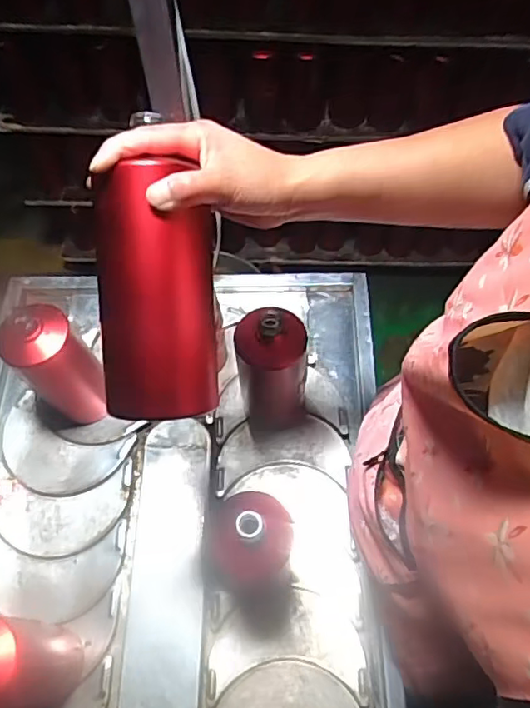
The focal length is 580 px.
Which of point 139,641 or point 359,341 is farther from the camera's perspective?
point 359,341

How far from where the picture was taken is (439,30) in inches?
42.97

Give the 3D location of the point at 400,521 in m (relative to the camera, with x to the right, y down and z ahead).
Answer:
(0.117, 0.144, 0.492)

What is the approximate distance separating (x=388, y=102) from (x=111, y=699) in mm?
1198

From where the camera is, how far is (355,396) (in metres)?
0.808

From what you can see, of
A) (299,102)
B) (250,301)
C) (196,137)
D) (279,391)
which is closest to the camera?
(196,137)

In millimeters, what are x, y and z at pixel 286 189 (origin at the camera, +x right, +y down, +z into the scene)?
(16, -119, 420)

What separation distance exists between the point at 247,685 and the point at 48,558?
285 mm

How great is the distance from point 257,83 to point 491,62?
0.474 metres

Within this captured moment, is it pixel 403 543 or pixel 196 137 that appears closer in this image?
pixel 196 137

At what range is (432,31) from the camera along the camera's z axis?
1.100 m

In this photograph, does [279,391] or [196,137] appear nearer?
[196,137]

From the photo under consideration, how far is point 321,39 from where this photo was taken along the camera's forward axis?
1.133m

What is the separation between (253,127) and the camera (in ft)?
4.377

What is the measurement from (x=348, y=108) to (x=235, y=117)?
0.257 meters

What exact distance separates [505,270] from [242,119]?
3.739ft

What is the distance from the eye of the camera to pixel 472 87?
119.5cm

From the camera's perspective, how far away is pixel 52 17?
1.263m

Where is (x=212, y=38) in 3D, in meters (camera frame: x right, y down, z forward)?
(-0.102, -0.619, 1.154)

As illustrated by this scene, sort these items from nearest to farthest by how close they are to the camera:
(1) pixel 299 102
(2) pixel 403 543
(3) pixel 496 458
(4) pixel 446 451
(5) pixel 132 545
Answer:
(3) pixel 496 458, (4) pixel 446 451, (2) pixel 403 543, (5) pixel 132 545, (1) pixel 299 102

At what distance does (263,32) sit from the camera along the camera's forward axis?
1.141 metres

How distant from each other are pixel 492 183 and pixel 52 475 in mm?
634

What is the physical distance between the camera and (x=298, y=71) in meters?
1.208
